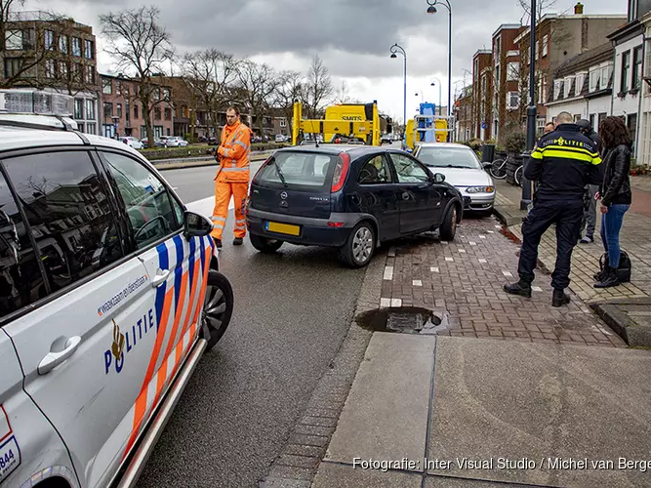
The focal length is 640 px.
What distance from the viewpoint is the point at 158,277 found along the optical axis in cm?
334

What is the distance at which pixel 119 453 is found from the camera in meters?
2.65

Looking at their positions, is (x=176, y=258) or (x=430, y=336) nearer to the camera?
(x=176, y=258)

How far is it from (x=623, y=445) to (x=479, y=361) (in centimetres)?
138

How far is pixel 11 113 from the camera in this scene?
3375 millimetres

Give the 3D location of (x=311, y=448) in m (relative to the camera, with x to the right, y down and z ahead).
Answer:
(-0.08, 1.15, 3.60)

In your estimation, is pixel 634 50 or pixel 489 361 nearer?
pixel 489 361

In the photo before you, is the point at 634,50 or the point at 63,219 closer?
the point at 63,219

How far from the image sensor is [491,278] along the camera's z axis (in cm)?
784

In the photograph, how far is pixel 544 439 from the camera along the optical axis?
146 inches

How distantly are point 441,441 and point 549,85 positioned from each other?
1806 inches

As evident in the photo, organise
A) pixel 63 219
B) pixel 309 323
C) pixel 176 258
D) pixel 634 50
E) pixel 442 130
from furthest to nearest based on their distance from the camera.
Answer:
pixel 442 130, pixel 634 50, pixel 309 323, pixel 176 258, pixel 63 219

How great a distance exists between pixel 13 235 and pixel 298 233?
5.87 metres

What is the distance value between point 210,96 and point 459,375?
2758 inches

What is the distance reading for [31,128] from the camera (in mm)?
2891

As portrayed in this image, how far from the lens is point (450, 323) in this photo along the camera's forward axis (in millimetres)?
5965

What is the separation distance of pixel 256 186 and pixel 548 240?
4.93 metres

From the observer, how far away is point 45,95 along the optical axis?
11.0 feet

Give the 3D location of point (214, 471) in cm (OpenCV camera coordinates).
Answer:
(-58, 119, 333)

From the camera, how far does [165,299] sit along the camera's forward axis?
3457 millimetres

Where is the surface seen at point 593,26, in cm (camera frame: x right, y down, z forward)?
(1964, -1590, 4726)

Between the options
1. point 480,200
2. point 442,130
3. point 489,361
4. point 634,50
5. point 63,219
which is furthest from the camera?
point 442,130

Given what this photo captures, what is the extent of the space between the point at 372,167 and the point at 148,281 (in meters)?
5.75
